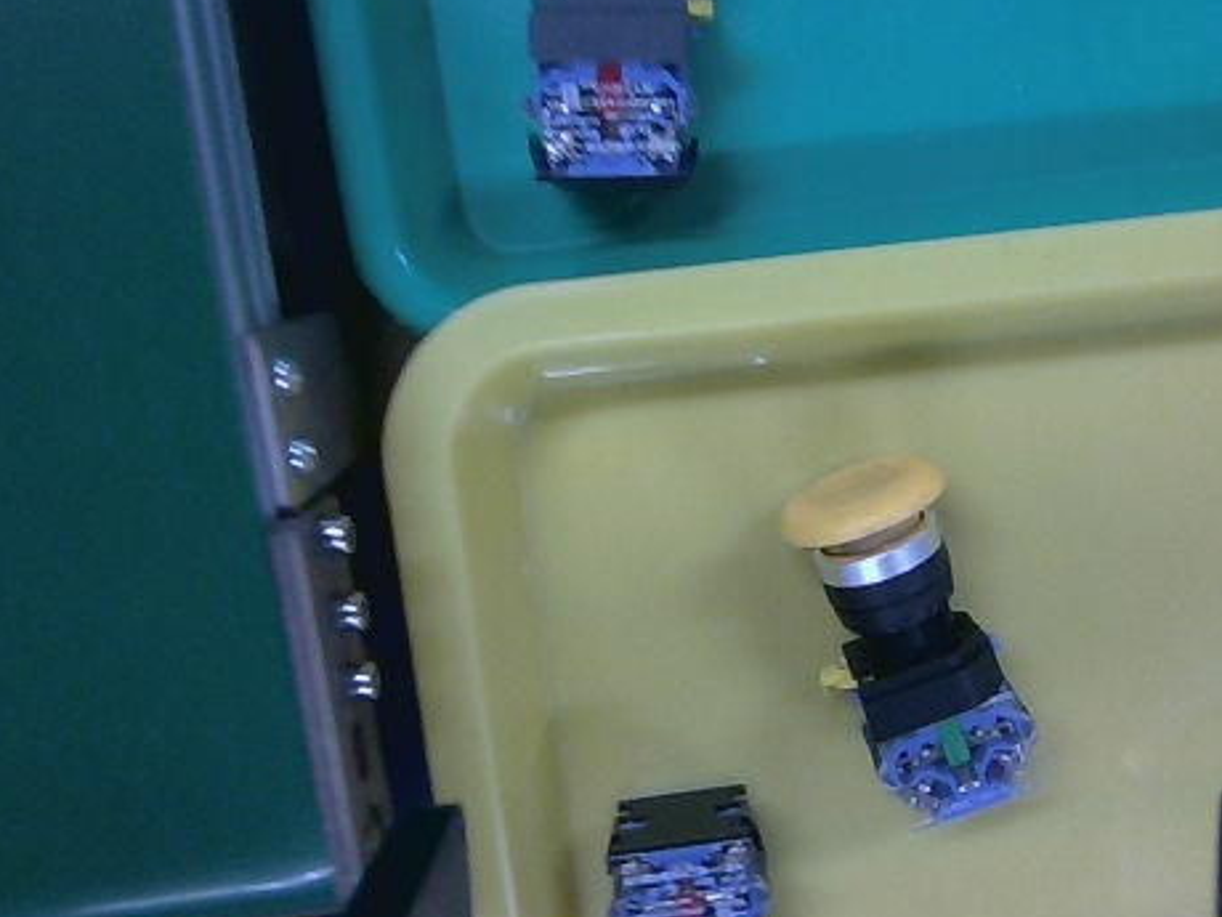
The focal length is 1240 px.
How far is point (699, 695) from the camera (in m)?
0.301
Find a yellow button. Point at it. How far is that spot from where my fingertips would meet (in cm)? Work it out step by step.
Where the fingertips would meet: pixel (834, 828), depth ~ 16.0 cm
Yellow button: pixel (877, 495), depth ~ 27.7 cm
Ahead = object depth - fingertip depth = 27.7 - 16.0 = 11.7 cm
Right of the fingertips ~ 1.8 cm
Down from the fingertips ~ -3.2 cm
Distance = sqrt(ahead**2 + right**2 + down**2) = sqrt(11.7**2 + 1.8**2 + (-3.2)**2) = 12.3 cm
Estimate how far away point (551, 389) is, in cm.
28.3
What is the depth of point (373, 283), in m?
0.262
